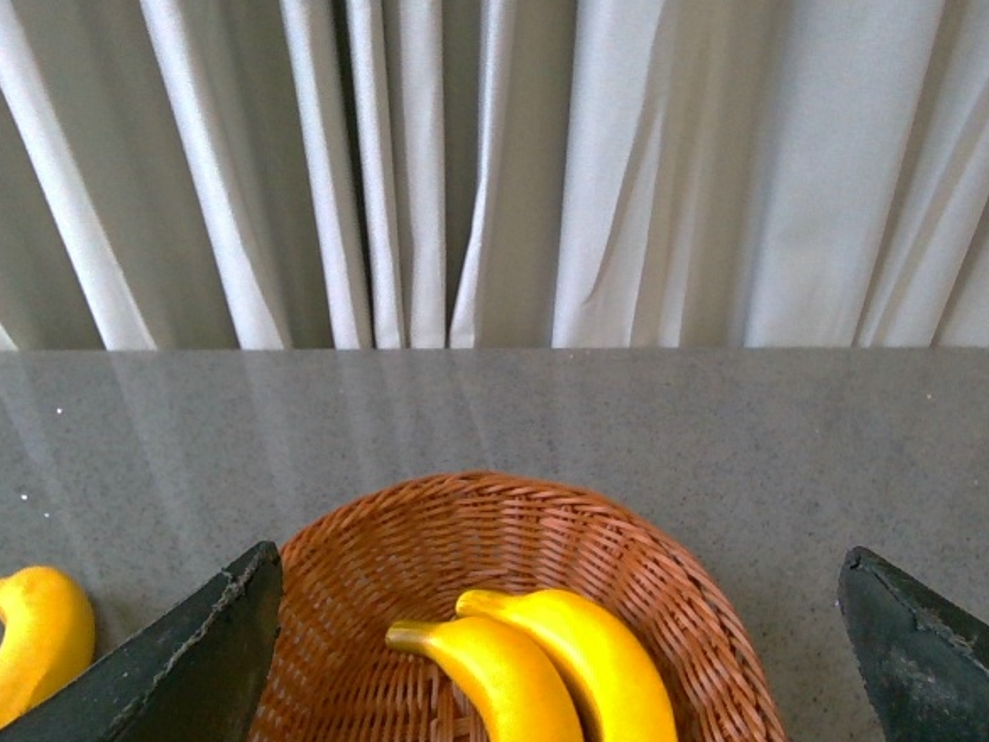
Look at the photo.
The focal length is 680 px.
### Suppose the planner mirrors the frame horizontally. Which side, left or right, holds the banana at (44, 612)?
Right

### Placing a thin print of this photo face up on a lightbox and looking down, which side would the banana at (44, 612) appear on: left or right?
Left

